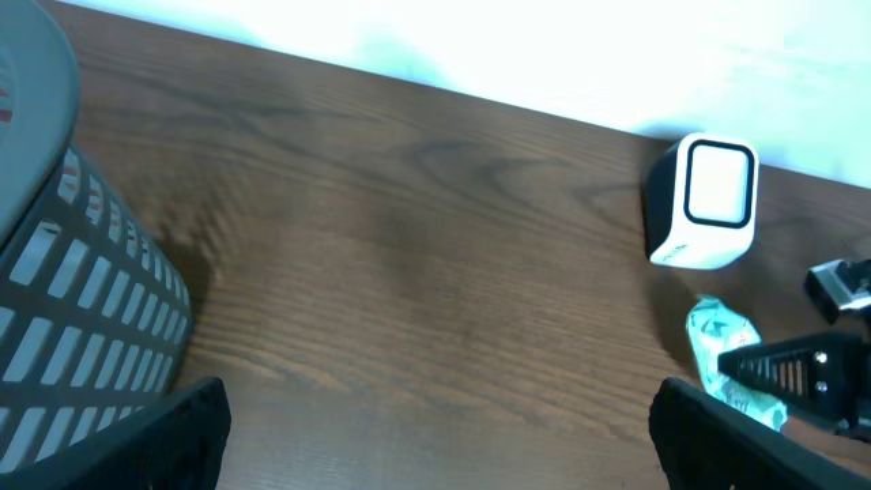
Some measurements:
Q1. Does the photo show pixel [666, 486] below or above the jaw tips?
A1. Below.

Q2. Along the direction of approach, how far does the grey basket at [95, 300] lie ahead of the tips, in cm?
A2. 11.9 centimetres.

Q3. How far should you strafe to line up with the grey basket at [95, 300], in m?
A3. Left: 0.176 metres.

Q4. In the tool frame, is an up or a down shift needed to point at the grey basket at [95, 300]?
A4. Down.

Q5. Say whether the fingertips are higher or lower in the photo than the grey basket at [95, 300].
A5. Lower.

